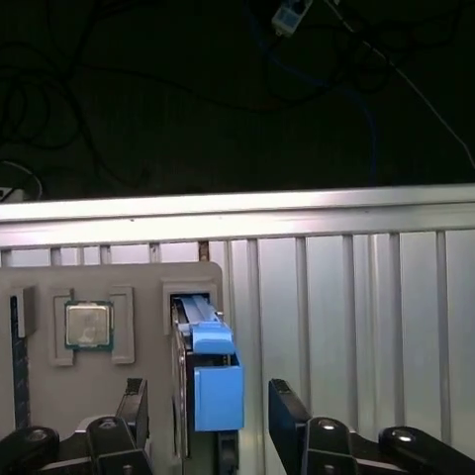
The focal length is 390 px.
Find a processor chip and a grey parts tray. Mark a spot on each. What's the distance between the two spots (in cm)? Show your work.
Processor chip: at (88, 319), depth ≈ 29.5 cm
Grey parts tray: at (74, 386), depth ≈ 30.8 cm
Gap across the image ≈ 5.8 cm
Depth gap = 30.8 − 29.5 = 1.3 cm
Total distance = √(gap across the image² + depth gap²) = √(5.8² + 1.3²) = 5.9 cm
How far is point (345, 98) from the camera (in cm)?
115.2
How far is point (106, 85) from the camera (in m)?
1.129
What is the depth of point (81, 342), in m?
0.296
